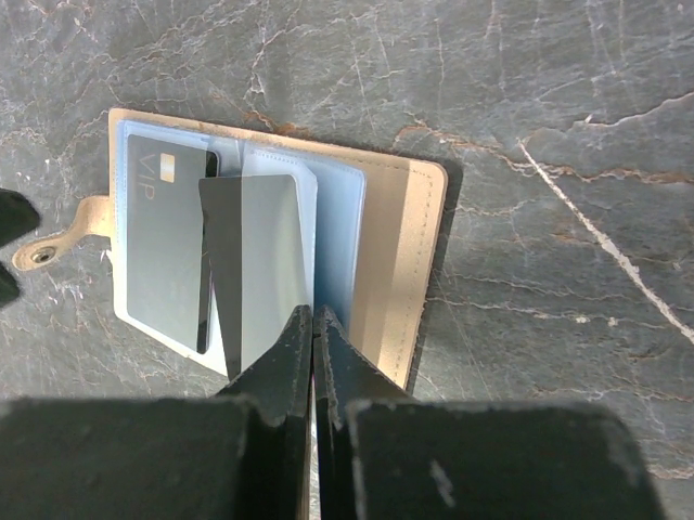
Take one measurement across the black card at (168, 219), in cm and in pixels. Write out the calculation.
Physical size ≈ 8.7 cm
Endpoints: (162, 334), (173, 143)
Size in the image = √((173 − 162)² + (334 − 143)²) = 191 px
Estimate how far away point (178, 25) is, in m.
0.185
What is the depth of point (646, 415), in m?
0.120
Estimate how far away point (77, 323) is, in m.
0.274
